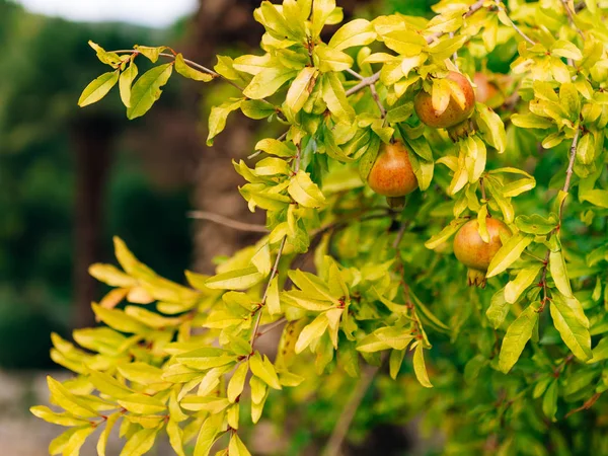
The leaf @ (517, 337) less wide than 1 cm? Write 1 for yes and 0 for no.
0
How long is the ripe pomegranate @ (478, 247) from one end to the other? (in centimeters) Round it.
Approximately 7 cm.
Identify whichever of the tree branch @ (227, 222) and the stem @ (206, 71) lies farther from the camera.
The tree branch.
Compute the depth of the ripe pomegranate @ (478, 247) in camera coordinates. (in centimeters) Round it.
Approximately 97 cm.
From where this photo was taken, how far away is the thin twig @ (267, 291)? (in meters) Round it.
Approximately 0.98 m.
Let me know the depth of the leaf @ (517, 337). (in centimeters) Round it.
Approximately 96 cm.
